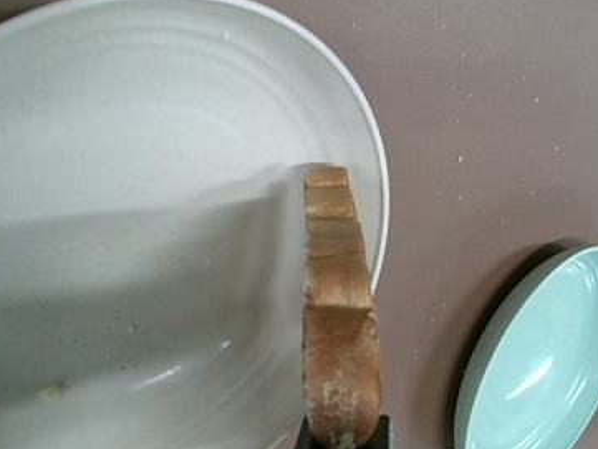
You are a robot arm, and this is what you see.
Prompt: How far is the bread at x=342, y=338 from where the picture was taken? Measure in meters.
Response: 0.143 m

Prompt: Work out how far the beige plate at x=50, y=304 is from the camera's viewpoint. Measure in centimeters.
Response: 22.5 cm

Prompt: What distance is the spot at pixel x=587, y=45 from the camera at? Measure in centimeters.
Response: 38.7 cm

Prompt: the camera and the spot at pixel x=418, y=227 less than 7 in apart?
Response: No

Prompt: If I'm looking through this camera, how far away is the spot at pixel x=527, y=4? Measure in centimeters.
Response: 33.9 cm

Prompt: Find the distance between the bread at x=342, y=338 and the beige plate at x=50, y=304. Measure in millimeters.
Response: 122 mm

